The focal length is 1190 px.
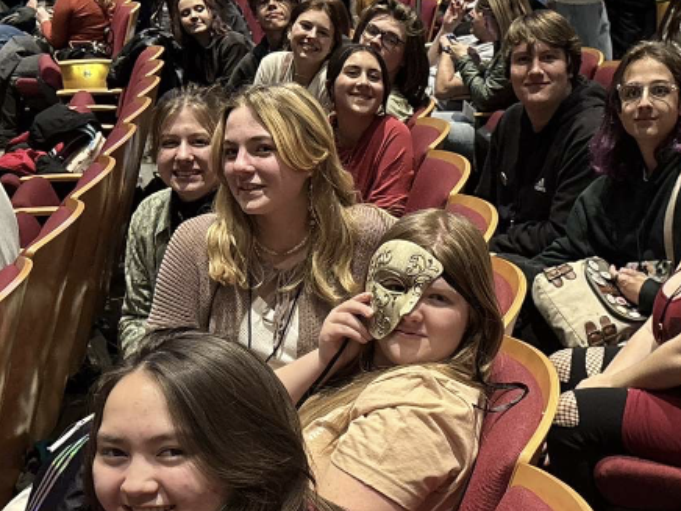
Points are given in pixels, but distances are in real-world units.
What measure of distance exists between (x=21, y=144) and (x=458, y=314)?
3371 millimetres

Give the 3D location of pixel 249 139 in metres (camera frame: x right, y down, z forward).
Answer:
(-0.18, -0.23, 2.40)

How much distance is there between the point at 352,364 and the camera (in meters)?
2.10

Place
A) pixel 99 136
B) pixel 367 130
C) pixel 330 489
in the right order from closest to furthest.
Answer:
pixel 330 489 < pixel 367 130 < pixel 99 136

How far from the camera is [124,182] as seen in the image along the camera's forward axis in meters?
3.84

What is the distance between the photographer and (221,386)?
4.30 feet

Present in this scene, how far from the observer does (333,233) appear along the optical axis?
2.43 m

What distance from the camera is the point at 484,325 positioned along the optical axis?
197cm

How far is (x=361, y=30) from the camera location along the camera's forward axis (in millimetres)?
4227

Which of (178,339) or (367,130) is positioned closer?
(178,339)

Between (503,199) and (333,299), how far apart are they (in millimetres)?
1588

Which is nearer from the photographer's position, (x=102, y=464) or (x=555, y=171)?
(x=102, y=464)

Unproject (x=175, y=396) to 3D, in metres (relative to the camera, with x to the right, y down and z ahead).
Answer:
(-0.18, 0.16, 1.31)

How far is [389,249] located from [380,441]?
360mm

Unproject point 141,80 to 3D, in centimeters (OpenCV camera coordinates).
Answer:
(-80, -70, 494)

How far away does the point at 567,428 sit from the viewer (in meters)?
2.38

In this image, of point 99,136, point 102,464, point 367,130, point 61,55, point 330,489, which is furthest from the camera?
point 61,55

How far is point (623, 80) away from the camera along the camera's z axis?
3.08 metres

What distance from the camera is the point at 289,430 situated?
1.36 m

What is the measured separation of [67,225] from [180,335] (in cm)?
125

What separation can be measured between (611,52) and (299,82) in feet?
5.20

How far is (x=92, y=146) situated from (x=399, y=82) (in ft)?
3.70

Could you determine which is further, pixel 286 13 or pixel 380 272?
pixel 286 13
